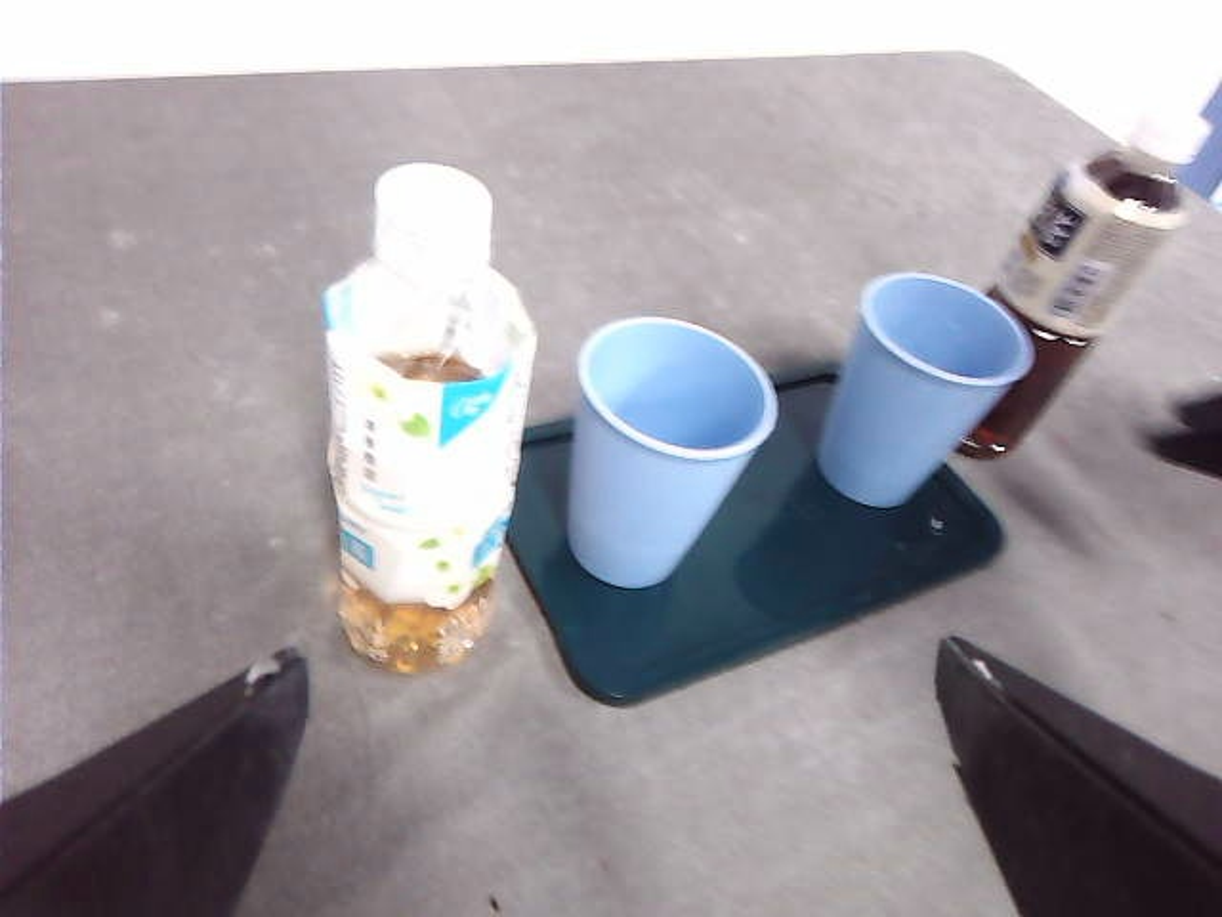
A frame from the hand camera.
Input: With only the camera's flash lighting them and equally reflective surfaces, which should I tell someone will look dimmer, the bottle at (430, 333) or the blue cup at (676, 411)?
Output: the blue cup
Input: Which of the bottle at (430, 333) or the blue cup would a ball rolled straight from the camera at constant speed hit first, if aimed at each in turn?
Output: the bottle
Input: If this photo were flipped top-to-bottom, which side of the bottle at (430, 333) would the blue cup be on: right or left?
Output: right
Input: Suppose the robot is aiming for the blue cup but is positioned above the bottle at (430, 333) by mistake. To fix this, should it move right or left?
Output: right
